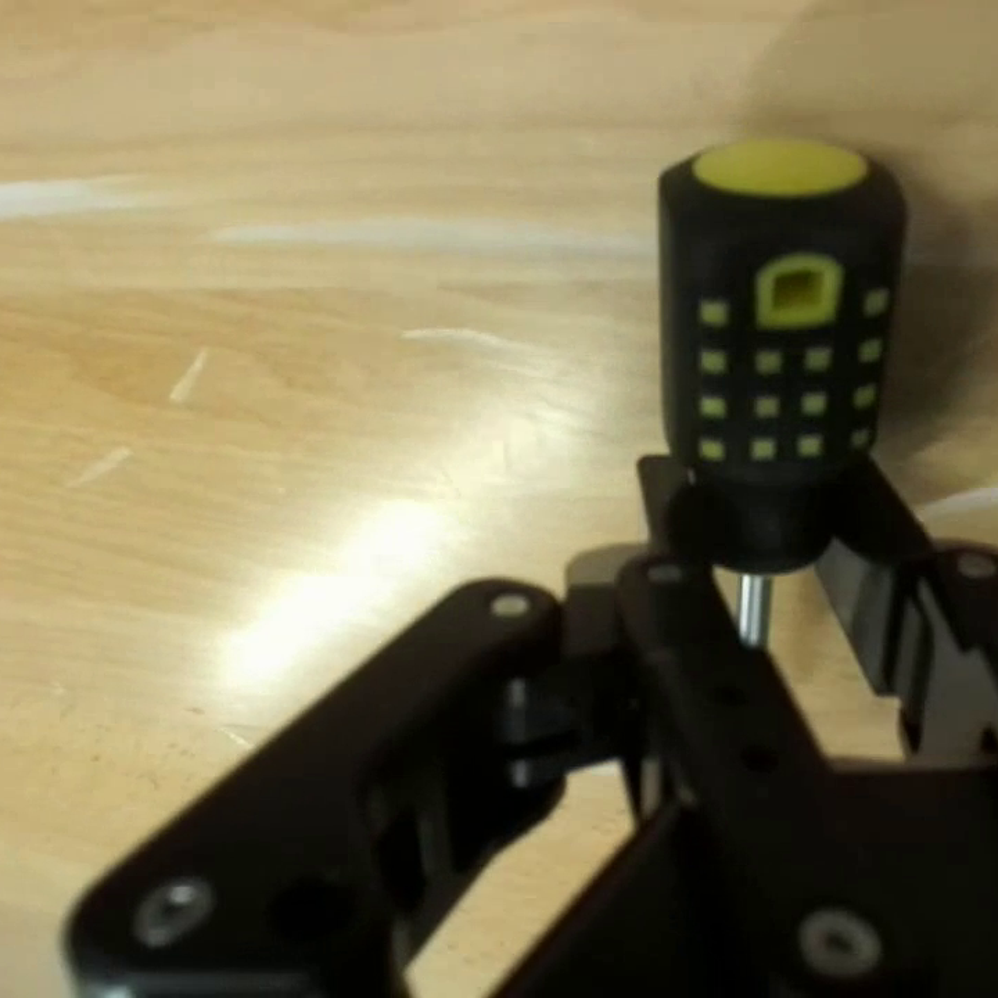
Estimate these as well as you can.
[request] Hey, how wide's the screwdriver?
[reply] 0.030 meters
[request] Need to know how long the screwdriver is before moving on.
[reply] 0.063 meters
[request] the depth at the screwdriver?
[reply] 0.127 meters
